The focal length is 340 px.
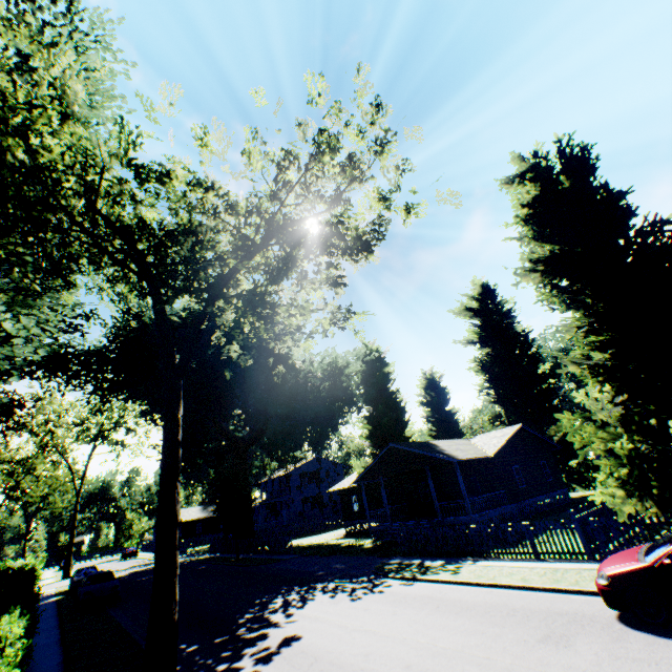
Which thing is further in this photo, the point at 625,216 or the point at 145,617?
the point at 145,617

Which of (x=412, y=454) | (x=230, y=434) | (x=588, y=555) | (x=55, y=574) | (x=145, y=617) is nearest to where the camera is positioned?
(x=588, y=555)

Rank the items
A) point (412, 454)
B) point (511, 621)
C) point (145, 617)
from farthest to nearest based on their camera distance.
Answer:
point (412, 454) > point (145, 617) > point (511, 621)

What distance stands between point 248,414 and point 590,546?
35.2 m

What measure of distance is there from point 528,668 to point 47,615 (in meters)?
25.3

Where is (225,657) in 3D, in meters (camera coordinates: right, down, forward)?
(-3.00, 8.71, 9.09)

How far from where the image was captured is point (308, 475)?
2060 inches

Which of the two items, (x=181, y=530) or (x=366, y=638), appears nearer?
(x=366, y=638)

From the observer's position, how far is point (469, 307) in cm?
4081

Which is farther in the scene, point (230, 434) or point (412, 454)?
point (230, 434)

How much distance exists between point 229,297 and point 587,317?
468 inches

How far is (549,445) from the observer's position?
3189 cm

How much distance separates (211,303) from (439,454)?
20.8 metres

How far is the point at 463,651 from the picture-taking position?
720cm

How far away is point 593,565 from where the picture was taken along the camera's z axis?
11.0 m

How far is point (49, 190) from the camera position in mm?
6199

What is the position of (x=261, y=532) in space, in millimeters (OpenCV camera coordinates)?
(-9040, 24042, 41031)

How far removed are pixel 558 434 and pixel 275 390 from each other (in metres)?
29.7

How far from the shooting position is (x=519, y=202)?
46.0ft

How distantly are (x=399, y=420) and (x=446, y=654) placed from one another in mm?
31307

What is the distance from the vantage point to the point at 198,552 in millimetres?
44750

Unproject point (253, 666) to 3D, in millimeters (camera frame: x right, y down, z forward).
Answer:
(-2031, 8139, 8281)

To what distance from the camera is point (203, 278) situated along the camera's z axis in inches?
294
